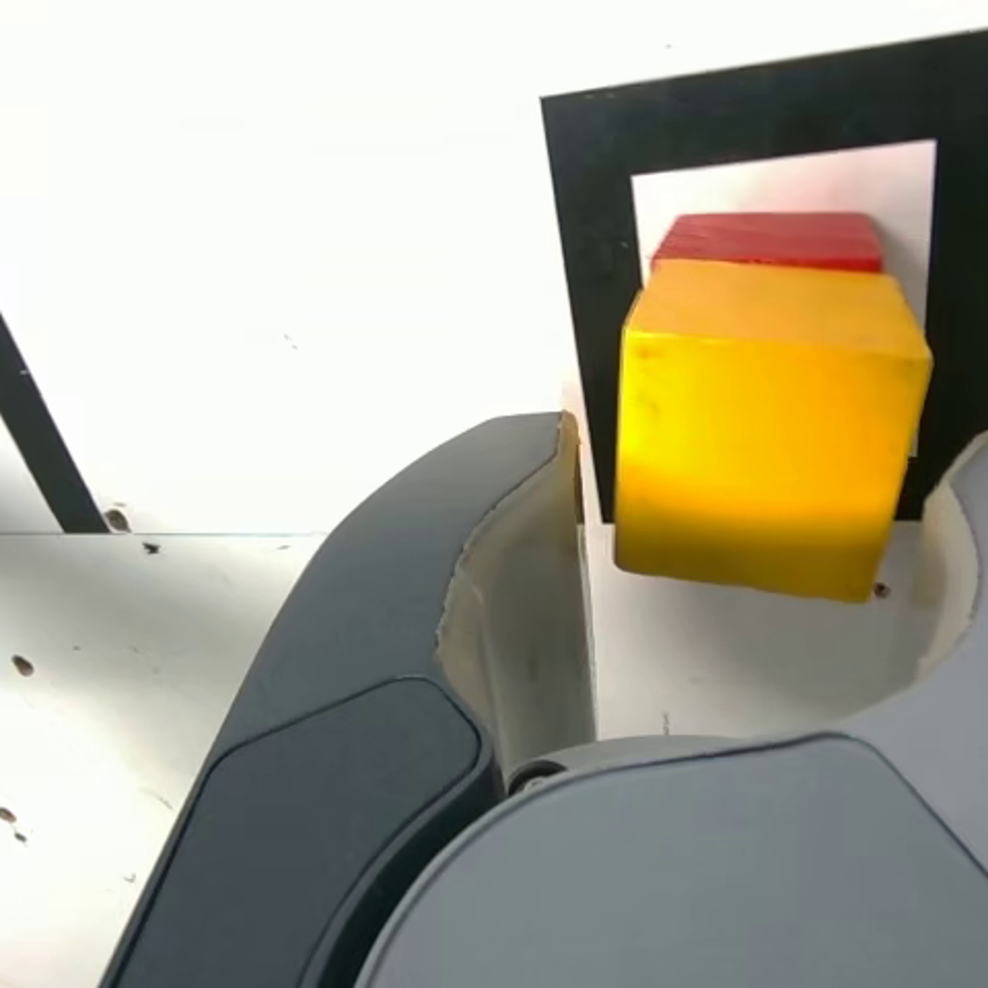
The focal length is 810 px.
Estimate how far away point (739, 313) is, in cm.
11.2
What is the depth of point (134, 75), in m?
0.188
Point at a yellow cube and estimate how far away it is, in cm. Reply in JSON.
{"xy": [772, 381], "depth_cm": 10.4}
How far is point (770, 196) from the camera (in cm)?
17.0
